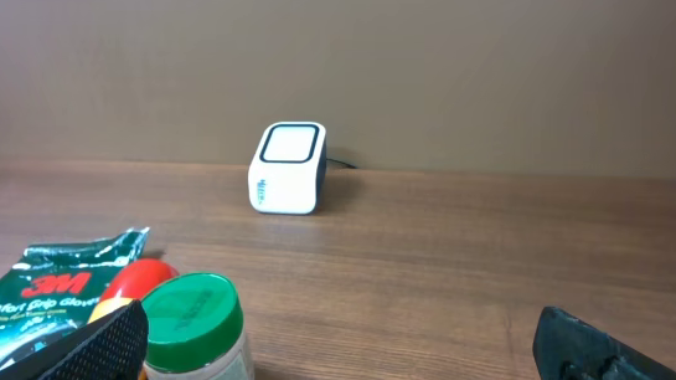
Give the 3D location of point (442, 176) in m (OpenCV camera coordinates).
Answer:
(0.157, -0.020, 0.605)

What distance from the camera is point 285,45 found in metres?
0.583

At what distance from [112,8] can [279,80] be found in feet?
0.924

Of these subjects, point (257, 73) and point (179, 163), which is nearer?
point (257, 73)

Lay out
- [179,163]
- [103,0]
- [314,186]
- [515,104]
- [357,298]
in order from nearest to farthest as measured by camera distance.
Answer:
[357,298]
[314,186]
[515,104]
[103,0]
[179,163]

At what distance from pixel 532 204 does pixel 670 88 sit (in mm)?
234

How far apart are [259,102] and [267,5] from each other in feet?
0.472

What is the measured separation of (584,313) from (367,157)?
373 mm

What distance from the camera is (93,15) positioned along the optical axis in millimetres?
619

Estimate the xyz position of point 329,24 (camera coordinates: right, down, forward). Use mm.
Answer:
(-12, -233, 557)

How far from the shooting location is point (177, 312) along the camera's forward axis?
230 millimetres

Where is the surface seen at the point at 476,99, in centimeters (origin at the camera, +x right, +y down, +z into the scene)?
(19.8, -12.8, 56.6)

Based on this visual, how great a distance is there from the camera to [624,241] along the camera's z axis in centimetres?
43.7

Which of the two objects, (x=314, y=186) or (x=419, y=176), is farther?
(x=419, y=176)

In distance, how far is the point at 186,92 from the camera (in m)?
0.649

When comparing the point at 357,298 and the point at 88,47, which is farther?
the point at 88,47

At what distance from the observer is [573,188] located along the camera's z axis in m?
0.552

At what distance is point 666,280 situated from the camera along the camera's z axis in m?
0.377

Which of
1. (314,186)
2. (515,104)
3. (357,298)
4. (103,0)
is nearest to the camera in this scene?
(357,298)

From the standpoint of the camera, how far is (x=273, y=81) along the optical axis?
0.612 m

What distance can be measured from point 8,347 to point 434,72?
0.547m

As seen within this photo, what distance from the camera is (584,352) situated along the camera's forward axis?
77mm

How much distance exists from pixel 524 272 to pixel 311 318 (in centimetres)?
21.4
